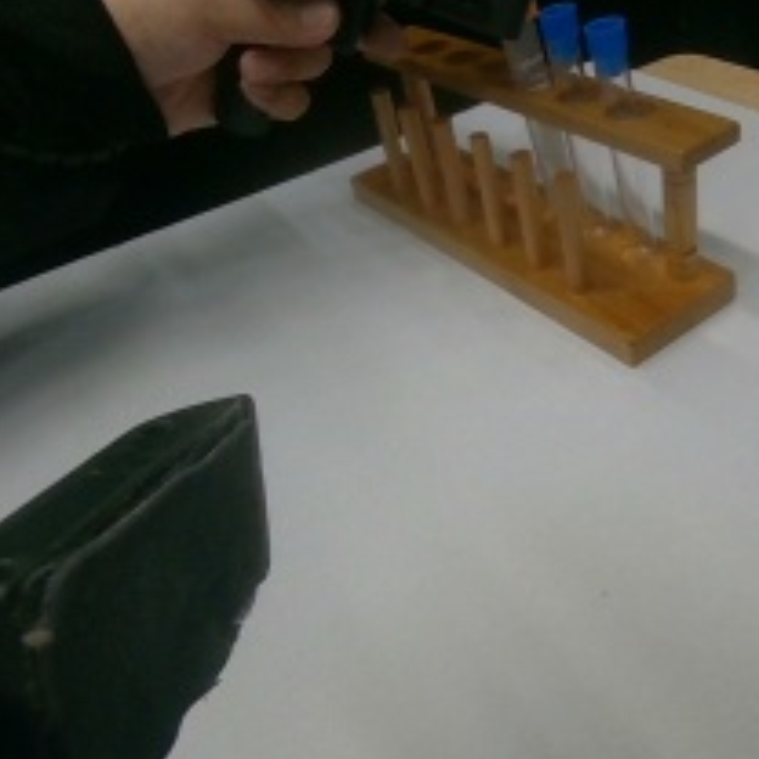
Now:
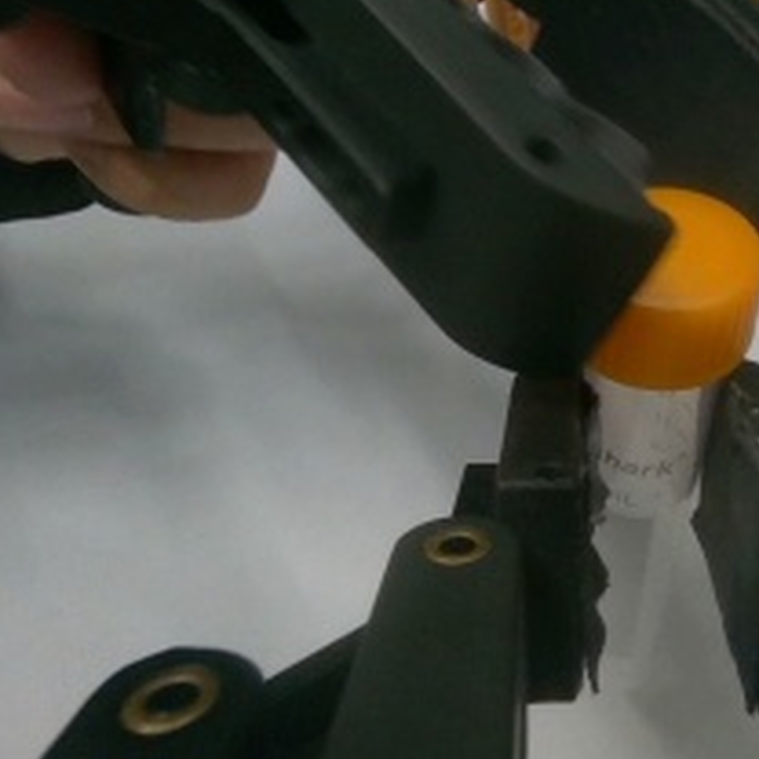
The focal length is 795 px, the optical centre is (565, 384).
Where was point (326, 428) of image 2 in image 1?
[297, 517]
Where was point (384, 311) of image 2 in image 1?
[342, 410]
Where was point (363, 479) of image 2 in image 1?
[333, 555]
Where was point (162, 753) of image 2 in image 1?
on the gripper
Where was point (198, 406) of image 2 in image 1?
hidden
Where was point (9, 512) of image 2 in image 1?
hidden
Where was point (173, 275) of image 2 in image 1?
[150, 407]
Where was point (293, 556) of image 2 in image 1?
[275, 630]
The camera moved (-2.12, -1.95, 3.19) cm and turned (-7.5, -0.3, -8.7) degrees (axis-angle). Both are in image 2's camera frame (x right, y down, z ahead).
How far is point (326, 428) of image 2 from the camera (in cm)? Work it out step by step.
Same point in image 1: (297, 517)
Lens distortion: small
With the camera's turn undone = (297, 517) rotated by (7.5, 0.3, 8.7) degrees = (295, 371)
Parallax in y = 371 - 428 = -57 px
Pixels from centre = 371 - 384 = -13 px
Depth = (focal length × move down - pixels from centre × move ahead) / parallax = (795 × (-1.95) - (-13) × 3.19) / (-57) = (-1550.25 - (-41.47)) / (-57) = -1508.78 / (-57) = 26.5 cm
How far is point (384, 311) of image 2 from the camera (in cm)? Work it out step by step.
Same point in image 1: (342, 410)
Lens distortion: small
With the camera's turn undone = (342, 410) rotated by (7.5, 0.3, 8.7) degrees = (351, 272)
Parallax in y = 272 - 311 = -39 px
Pixels from centre = 272 - 384 = -112 px
Depth = (focal length × move down - pixels from centre × move ahead) / parallax = (795 × (-1.95) - (-112) × 3.19) / (-39) = (-1550.25 - (-357.28)) / (-39) = -1192.97 / (-39) = 30.6 cm
